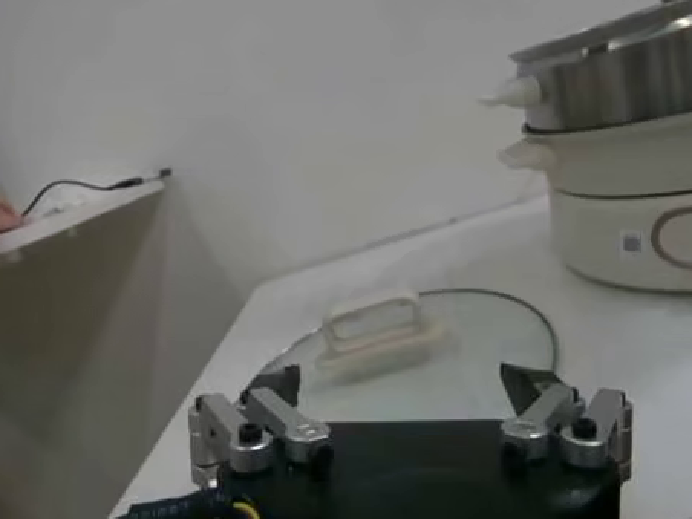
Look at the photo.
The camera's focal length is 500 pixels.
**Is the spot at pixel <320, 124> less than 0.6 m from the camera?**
No

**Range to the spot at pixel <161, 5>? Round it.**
0.74 m or so.

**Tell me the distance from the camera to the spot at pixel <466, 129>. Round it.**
Estimated at 0.75 m.

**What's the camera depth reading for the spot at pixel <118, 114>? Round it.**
Maybe 0.80 m.

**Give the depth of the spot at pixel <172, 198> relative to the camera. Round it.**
0.83 m.

